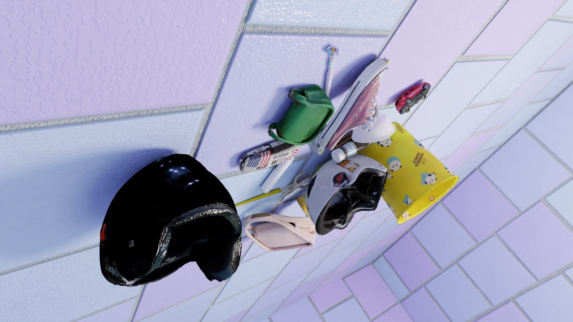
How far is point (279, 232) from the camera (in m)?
1.242
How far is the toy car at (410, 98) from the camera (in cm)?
116.9
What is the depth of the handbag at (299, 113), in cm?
88.7
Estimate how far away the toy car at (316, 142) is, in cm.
102.3
